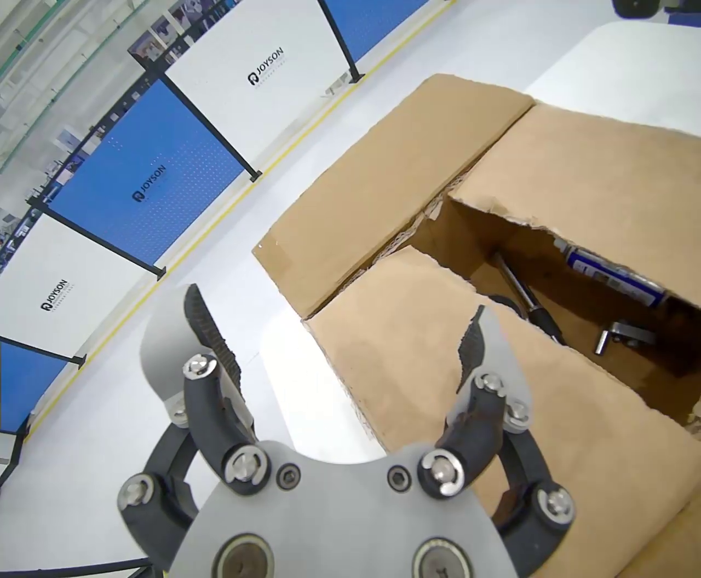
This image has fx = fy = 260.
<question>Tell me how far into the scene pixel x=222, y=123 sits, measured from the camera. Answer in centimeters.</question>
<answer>Somewhere near 216.5 cm.</answer>
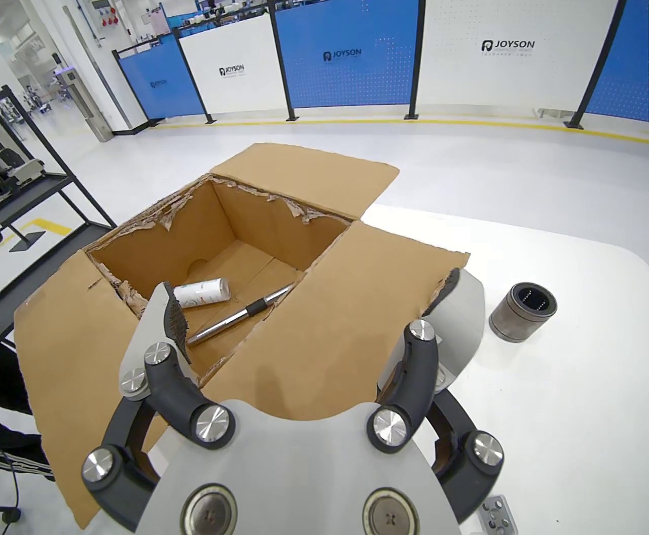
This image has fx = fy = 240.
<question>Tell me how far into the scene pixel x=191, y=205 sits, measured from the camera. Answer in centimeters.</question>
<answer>Somewhere near 44.2 cm.</answer>
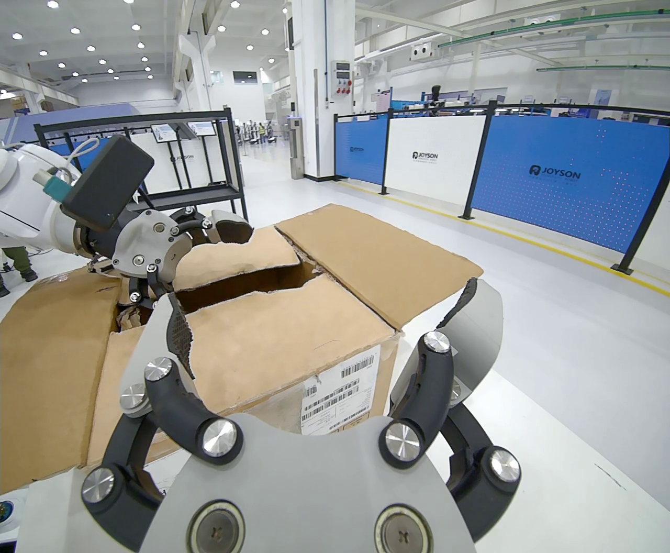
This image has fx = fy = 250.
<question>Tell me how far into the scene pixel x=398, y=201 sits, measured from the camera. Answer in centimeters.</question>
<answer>Somewhere near 321.5 cm.</answer>
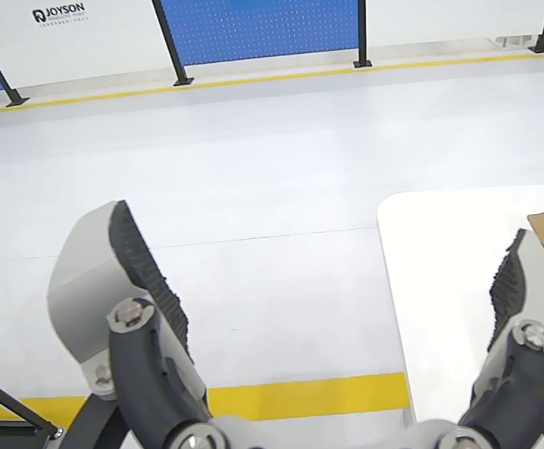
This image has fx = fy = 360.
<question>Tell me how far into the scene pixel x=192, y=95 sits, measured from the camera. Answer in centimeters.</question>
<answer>Somewhere near 257.7 cm.</answer>
